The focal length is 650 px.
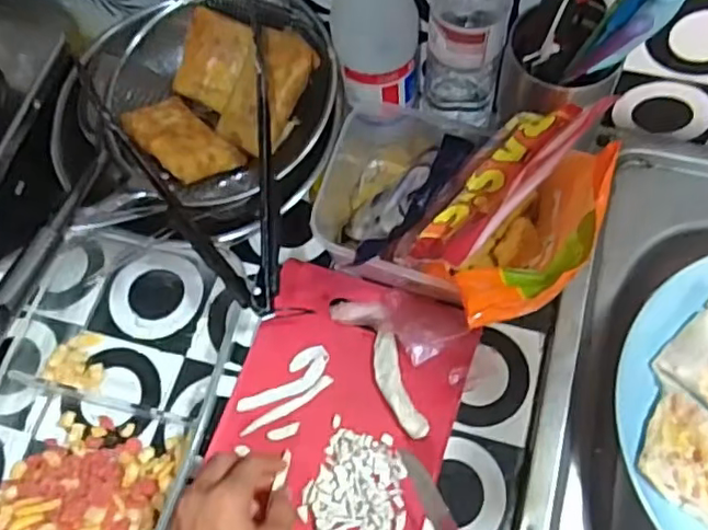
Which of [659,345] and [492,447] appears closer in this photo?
[659,345]

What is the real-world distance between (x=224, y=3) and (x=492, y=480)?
483 mm

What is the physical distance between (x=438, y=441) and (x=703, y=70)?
14.71 inches

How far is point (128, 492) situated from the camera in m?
0.521

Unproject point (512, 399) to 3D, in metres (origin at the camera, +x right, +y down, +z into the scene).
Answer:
(0.133, 0.112, 0.541)

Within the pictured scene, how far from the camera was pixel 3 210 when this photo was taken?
1.871 feet

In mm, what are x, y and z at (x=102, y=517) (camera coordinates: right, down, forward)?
(-191, 192, 509)

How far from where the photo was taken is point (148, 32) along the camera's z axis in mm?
609

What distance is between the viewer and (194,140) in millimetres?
578

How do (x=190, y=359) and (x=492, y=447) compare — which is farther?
(x=190, y=359)

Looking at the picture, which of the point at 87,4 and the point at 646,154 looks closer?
the point at 646,154

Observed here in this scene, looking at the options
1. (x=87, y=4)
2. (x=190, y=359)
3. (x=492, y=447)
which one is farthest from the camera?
(x=87, y=4)

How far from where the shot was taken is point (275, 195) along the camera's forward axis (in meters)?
0.513

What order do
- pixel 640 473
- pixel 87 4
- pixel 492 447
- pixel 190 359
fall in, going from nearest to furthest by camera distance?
pixel 640 473
pixel 492 447
pixel 190 359
pixel 87 4

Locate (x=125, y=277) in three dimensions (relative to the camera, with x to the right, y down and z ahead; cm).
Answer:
(-21.2, 1.2, 62.0)

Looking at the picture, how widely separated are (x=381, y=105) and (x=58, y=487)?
1.359 feet

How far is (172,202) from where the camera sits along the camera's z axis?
1.720 feet

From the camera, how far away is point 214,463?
17.81 inches

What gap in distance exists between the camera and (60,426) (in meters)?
0.564

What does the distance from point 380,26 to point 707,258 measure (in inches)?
12.24

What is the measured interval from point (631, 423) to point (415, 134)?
1.056 ft

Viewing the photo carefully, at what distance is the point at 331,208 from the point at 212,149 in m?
0.118

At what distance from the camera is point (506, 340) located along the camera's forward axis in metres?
0.563
